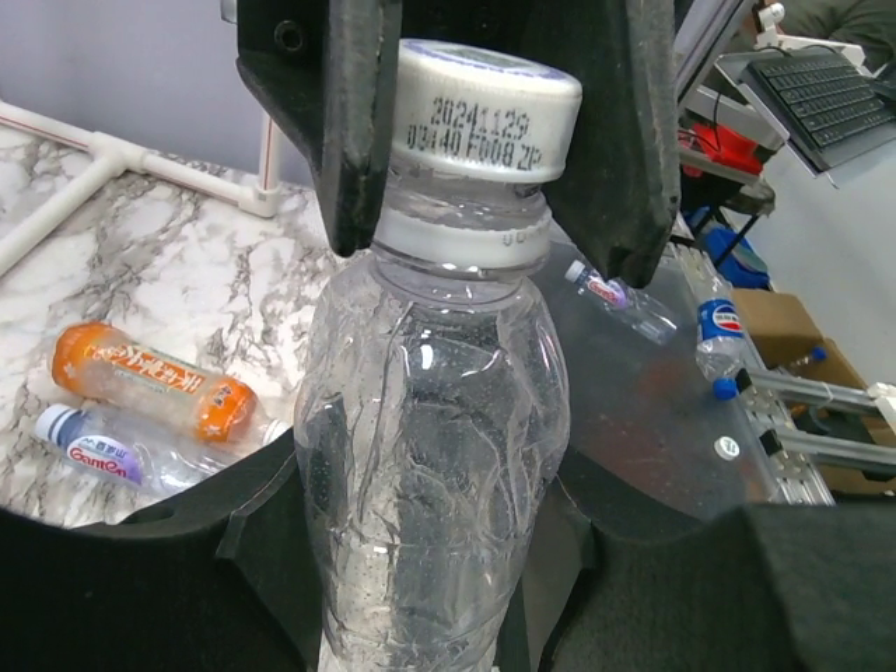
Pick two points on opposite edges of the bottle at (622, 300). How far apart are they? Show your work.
Real size ≈ 19.8 cm
Endpoints: (569, 266), (674, 334)
Size in the image = √((674 − 569)² + (334 − 266)²) = 125 px
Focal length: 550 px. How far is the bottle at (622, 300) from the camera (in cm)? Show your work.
Depth = focal length × real size / size in the image = 550 × 19.8 / 125 = 87.1 cm
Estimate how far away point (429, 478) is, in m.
0.087
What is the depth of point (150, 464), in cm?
48.5
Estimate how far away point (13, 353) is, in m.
0.515
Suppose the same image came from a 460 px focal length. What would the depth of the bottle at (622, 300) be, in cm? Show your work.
Depth = focal length × real size / size in the image = 460 × 19.8 / 125 = 72.9 cm
